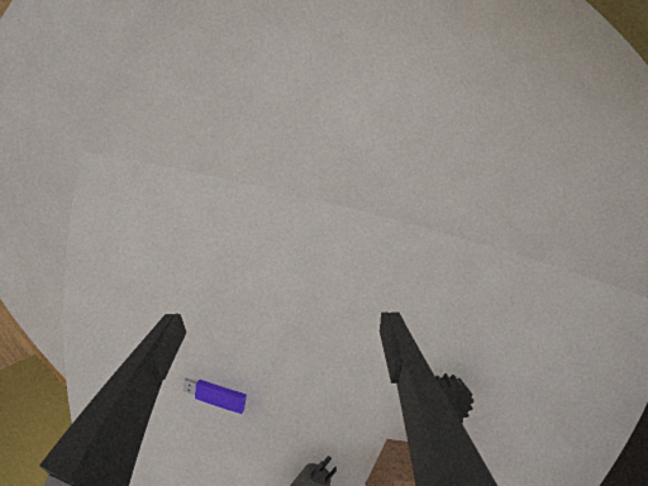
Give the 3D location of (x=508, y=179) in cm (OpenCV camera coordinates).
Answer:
(14.1, -4.9, 21.1)

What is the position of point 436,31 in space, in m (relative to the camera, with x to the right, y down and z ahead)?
(0.091, -0.172, 0.206)

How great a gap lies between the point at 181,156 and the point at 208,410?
0.212m

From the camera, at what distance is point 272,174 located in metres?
0.220

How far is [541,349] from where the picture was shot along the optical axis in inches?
8.51

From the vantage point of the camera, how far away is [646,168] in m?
0.199

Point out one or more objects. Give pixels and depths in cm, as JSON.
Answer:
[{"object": "plug", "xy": [215, 395], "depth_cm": 22.3}]

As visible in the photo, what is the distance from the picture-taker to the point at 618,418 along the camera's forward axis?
0.215m

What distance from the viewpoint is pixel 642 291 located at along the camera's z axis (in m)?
0.207

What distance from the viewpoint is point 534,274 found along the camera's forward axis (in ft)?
0.699

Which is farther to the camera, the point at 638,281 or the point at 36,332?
the point at 36,332

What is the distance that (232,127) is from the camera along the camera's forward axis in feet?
0.719

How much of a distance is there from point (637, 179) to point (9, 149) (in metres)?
0.692

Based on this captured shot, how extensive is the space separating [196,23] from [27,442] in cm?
130.0

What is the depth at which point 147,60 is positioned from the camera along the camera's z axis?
21.9 cm

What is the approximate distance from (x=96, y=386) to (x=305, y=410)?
8.50 inches

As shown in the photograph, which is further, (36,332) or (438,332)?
(36,332)
